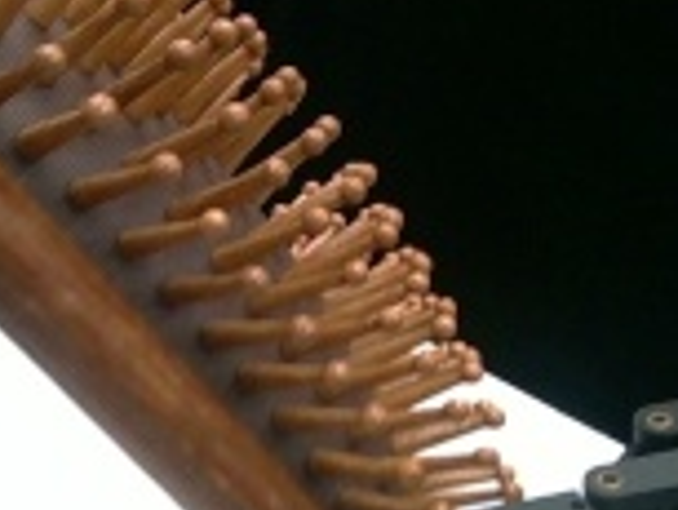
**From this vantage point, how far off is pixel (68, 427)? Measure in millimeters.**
404 mm.

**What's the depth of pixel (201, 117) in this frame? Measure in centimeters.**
Around 11.2 cm.

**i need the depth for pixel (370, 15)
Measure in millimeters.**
Pixel (370, 15) sits about 1469 mm away.

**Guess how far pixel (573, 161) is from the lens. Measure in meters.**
Around 1.318 m.

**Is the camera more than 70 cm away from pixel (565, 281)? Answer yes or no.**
Yes

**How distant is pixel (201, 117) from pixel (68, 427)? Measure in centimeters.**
~32.3 cm

